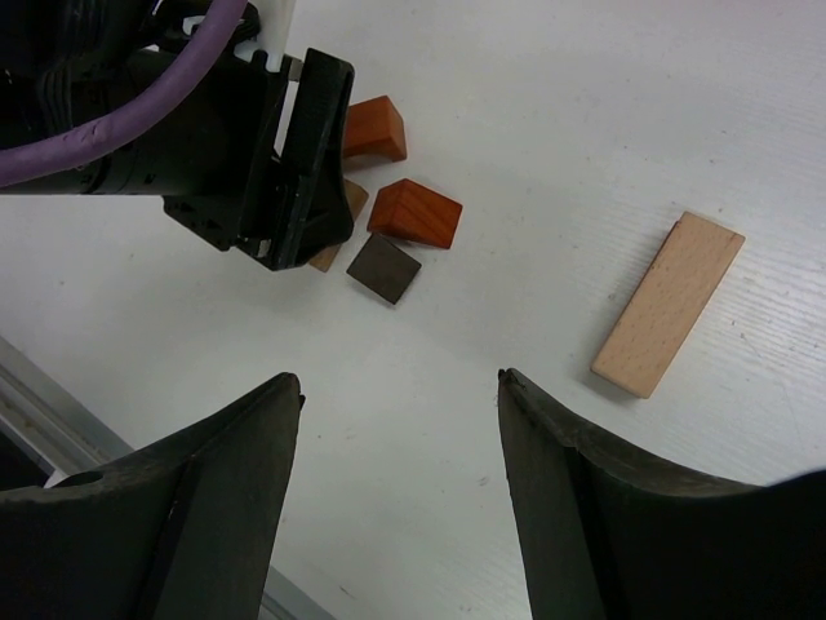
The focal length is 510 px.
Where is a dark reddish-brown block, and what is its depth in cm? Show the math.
Pixel: (374, 132)
Endpoints: (374, 98), (374, 154)
Size in pixels = 154 − 98 = 56 px
Real size ≈ 3.3 cm
Depth = focal length × real size / size in pixels = 510 × 3.3 / 56 = 30.1 cm
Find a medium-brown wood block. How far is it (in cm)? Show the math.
Pixel: (698, 251)
Endpoints: (618, 384), (714, 224)
Size in pixels = √((714 − 618)² + (384 − 224)²) = 187 px
Real size ≈ 8.8 cm
Depth = focal length × real size / size in pixels = 510 × 8.8 / 187 = 24.0 cm
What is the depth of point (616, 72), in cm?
29.5
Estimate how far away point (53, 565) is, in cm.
5.3
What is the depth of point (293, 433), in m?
0.141
